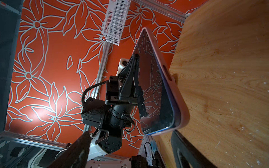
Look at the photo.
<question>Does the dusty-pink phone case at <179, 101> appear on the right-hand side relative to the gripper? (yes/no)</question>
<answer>yes</answer>
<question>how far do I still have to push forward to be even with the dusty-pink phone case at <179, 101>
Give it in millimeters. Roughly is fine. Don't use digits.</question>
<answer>nine millimetres</answer>
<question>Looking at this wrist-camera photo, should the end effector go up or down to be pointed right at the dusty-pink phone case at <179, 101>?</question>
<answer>up</answer>
